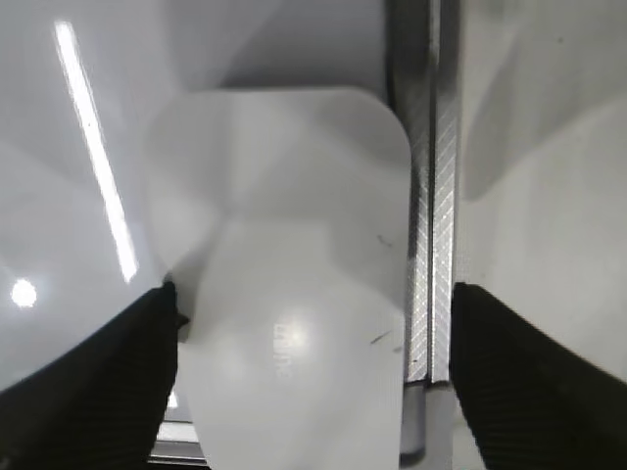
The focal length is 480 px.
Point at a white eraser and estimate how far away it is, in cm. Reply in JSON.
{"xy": [295, 275], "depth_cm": 11.7}
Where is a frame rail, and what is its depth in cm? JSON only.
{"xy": [444, 196], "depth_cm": 14.3}
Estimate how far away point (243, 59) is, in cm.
13.1
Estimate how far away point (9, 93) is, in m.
0.143
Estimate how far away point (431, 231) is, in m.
0.147
